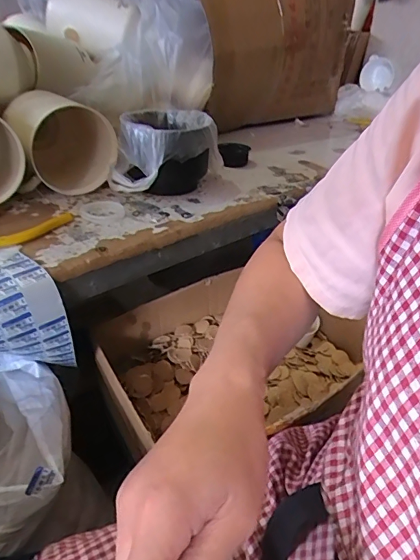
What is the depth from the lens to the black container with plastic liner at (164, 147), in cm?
71.3
